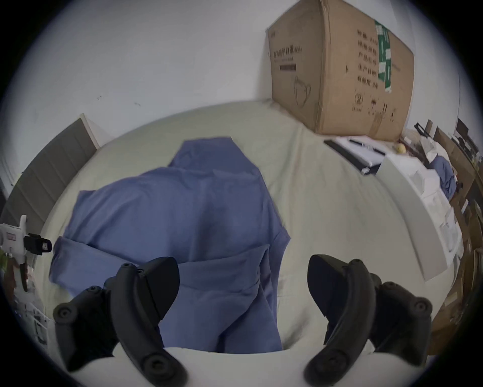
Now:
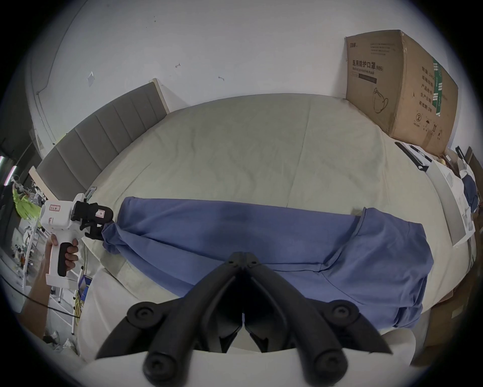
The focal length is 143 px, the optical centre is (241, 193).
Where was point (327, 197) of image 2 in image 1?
hidden
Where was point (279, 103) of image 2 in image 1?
[182, 124]
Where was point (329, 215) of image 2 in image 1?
hidden
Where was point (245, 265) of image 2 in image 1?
on the gripper
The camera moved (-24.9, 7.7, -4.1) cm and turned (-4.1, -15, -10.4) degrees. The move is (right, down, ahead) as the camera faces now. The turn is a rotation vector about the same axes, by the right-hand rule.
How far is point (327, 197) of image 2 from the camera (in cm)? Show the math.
Same point in image 1: hidden, so can't triangulate
Depth ≈ 23.3 cm
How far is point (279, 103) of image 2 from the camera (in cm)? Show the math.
Same point in image 1: (182, 124)
Lens distortion: too large to triangulate
Depth ≈ 62.8 cm
